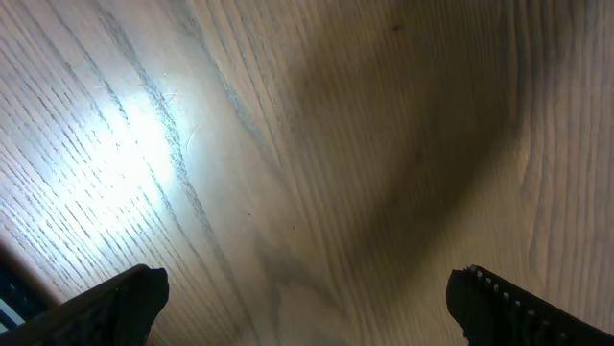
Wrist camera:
### depth from camera for the point at (369, 159)
(in inches) Digits only.
9.3

### Distance of the point at (544, 332) from camera < 1.6 in? Reply YES or NO.
NO.

### How far apart, point to point, are the point at (544, 332) and the point at (467, 253)? (in inches) Digits only.
9.5

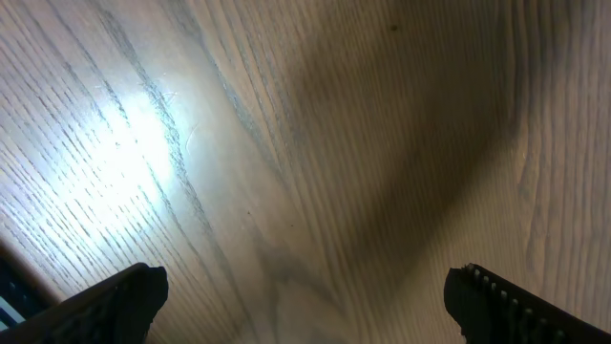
### depth from camera for the point at (158, 216)
(in inches) Digits only.
9.0

### Distance of the point at (172, 82) from camera < 10 in? Reply YES or NO.
YES.

### How far apart, point to point, are the point at (293, 310) and the point at (158, 216)? (in inches) Digits only.
5.6

